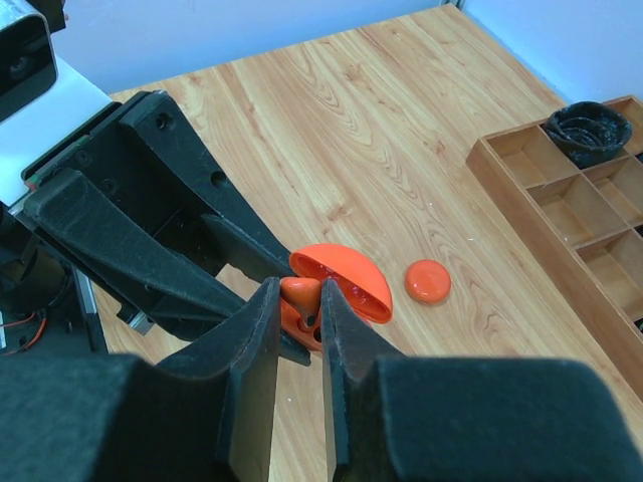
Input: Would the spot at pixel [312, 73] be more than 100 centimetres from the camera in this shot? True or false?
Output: False.
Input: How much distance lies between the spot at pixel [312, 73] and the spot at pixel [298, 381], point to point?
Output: Roughly 45.5 centimetres.
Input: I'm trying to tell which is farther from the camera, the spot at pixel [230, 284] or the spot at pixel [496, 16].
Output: That's the spot at pixel [496, 16].
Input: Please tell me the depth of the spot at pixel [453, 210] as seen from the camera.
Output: About 48.7 centimetres from the camera.
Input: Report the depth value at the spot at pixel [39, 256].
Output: It's roughly 35.6 centimetres from the lens.
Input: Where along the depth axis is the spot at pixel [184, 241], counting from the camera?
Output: Depth: 19.6 centimetres.
